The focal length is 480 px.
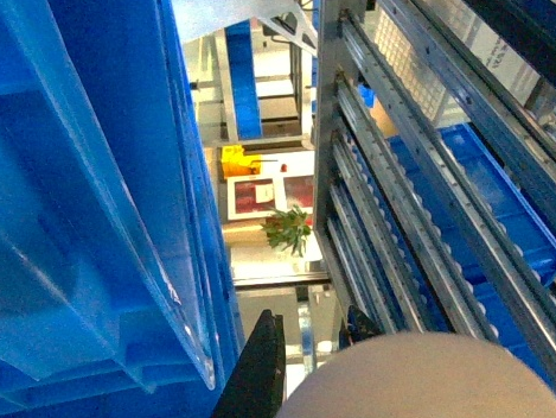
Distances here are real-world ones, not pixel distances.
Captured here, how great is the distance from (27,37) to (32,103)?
0.015 meters

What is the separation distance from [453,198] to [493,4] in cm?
21.1

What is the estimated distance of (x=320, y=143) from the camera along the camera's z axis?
1088 millimetres

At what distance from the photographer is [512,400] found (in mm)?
67

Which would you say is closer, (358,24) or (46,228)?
(46,228)

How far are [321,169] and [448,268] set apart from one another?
0.521 metres

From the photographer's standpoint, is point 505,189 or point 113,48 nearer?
point 113,48

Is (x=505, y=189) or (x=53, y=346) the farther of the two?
(x=505, y=189)

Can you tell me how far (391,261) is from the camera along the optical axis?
0.875 metres

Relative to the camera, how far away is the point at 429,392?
68 mm

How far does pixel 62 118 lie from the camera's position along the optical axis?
0.076 meters

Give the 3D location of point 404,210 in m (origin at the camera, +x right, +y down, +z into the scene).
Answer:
(0.196, 0.003, 0.749)

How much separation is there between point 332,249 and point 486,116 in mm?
790

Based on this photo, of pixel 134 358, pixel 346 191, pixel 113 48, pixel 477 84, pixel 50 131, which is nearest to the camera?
pixel 50 131

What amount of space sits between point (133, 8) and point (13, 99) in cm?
40.0

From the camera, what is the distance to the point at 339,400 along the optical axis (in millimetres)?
70

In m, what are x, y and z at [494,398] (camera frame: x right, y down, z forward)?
(0.030, 0.026, 0.067)

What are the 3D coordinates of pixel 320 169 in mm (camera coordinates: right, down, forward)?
(98, -94, 1132)

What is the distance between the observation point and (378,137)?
2.796ft

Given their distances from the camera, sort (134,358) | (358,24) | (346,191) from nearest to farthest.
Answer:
(134,358), (358,24), (346,191)

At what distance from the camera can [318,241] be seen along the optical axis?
4.200ft

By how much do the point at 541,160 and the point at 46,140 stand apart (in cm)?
43.0

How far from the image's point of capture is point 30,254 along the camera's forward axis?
3.63 inches
